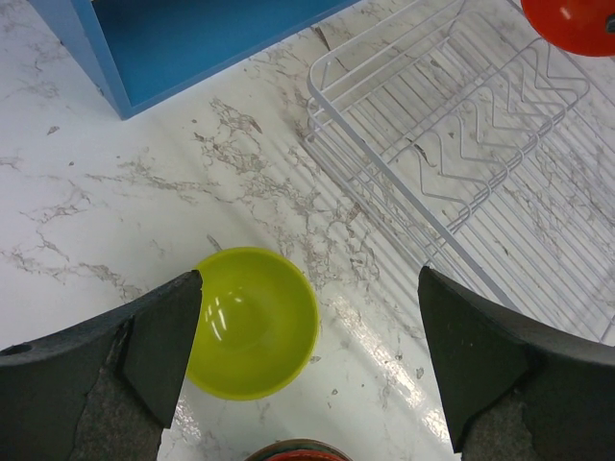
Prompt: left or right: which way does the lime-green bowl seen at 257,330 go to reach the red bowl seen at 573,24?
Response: right

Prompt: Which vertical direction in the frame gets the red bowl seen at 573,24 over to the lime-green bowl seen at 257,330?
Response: down

